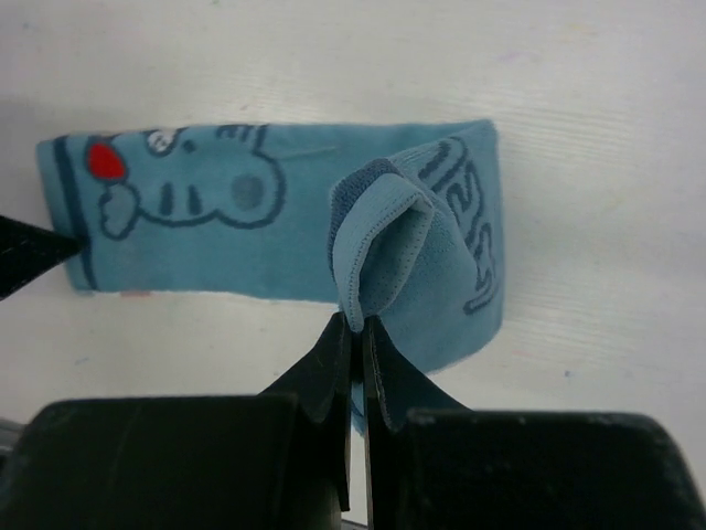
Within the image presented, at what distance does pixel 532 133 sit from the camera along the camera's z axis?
10.43 inches

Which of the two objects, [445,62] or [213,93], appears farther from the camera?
[213,93]

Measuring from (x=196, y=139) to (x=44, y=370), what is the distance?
0.871 feet

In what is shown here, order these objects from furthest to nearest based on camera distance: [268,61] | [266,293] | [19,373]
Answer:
[19,373] → [266,293] → [268,61]

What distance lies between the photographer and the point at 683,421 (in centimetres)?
27.9

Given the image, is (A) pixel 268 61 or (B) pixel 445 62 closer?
(B) pixel 445 62

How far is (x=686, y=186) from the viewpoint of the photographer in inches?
9.94

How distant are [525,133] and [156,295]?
29.8cm

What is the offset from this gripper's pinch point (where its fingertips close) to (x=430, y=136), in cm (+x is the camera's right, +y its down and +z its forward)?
(4.5, -10.3, 12.4)

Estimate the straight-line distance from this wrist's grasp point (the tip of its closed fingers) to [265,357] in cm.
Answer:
20.8

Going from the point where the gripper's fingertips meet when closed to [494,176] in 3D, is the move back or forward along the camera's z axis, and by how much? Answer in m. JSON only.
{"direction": "forward", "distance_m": 0.116}

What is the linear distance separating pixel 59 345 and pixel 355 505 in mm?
294

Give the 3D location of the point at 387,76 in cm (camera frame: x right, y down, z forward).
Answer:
(1.7, -12.5, 27.7)

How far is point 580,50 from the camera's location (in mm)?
250

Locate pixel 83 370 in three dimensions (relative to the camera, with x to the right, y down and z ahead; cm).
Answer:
(-24.8, 8.7, 38.2)

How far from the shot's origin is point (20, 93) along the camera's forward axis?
339 millimetres

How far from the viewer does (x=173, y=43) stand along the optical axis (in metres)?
0.303

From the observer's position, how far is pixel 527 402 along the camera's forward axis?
300 mm

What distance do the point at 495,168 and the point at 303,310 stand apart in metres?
0.166

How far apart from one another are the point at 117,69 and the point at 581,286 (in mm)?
361

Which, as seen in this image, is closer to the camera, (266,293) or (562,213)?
(562,213)

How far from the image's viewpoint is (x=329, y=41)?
0.280 metres

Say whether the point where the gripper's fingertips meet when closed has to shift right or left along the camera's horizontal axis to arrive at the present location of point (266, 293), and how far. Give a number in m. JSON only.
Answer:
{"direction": "left", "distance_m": 0.070}

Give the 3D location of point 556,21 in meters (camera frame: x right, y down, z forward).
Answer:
(0.113, -0.146, 0.250)

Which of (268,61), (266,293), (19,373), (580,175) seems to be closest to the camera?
(580,175)

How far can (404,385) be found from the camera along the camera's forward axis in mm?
85

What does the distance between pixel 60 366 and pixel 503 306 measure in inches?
15.11
